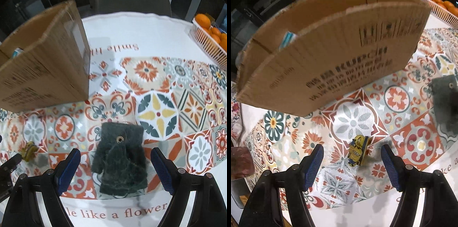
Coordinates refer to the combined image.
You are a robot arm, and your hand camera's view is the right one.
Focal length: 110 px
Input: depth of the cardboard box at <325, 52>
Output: 8.1 centimeters
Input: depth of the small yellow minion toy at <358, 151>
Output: 15.2 centimeters
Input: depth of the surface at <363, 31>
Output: 7.0 centimeters
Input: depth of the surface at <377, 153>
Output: 17.2 centimeters
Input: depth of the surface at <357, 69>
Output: 12.6 centimeters
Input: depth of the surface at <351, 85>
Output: 16.8 centimeters
